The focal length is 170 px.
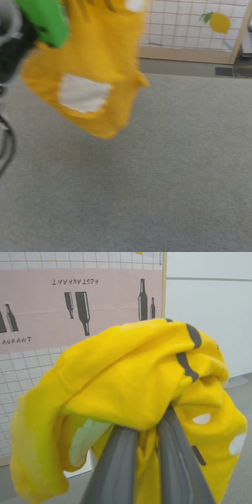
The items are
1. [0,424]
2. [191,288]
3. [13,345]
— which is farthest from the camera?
[191,288]

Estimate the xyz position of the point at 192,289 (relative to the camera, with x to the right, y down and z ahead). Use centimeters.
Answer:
(41.0, -54.9, 99.7)

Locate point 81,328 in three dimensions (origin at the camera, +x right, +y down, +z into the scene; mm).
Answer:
(-190, -216, 746)

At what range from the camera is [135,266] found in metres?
0.695

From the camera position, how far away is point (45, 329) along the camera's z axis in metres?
0.708

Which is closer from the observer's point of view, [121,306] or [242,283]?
[121,306]

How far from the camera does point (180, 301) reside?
1011mm

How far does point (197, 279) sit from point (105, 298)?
64.0cm

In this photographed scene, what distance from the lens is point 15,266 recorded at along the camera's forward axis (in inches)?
23.05

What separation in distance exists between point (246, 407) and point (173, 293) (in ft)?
3.399

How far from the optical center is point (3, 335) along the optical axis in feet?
2.202

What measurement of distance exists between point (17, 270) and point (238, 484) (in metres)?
0.956

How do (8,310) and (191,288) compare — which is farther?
(191,288)

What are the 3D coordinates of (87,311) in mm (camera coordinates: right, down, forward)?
(-162, -279, 724)

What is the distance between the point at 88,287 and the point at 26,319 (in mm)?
267

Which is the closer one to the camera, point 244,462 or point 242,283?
point 244,462

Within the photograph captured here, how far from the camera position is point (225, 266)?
99.2cm

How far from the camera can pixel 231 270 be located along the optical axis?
3.335ft

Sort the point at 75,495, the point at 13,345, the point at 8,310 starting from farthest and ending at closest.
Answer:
the point at 13,345, the point at 8,310, the point at 75,495

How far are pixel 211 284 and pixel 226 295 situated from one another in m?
0.166

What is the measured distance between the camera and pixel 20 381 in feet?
2.527

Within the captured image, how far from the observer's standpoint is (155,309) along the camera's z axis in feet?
2.643

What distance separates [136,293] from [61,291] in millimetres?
312
